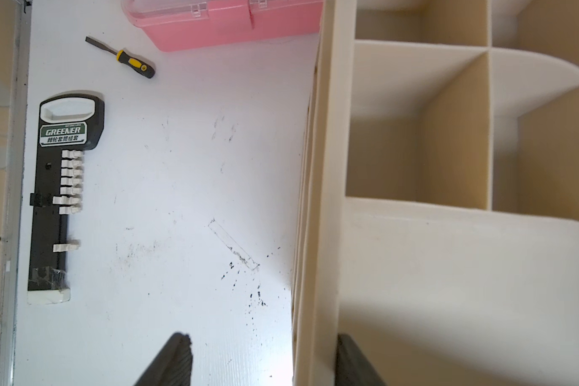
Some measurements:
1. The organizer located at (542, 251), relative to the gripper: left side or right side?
right
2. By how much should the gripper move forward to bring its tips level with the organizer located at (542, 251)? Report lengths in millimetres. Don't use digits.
forty-one millimetres
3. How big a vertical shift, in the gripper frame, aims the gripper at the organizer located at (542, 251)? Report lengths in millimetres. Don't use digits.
up by six millimetres
